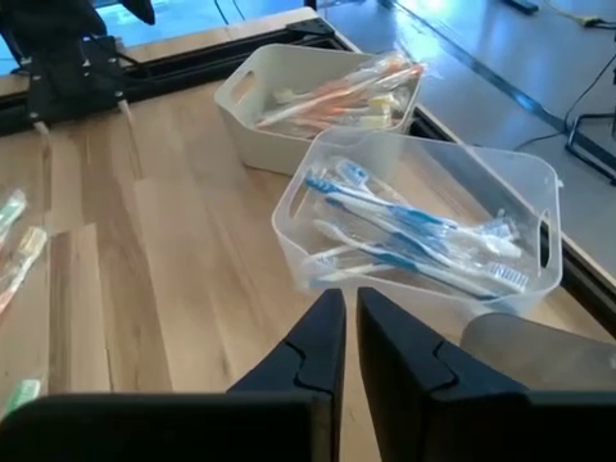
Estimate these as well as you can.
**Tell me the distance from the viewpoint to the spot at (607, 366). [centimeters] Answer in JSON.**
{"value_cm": 22.0}

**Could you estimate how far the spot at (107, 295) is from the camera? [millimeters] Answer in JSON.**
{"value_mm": 367}

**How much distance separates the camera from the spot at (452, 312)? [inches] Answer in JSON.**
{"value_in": 11.7}

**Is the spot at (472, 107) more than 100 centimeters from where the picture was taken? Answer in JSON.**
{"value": true}

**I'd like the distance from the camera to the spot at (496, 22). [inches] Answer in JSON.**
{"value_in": 102.5}

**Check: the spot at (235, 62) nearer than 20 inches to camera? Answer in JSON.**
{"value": false}

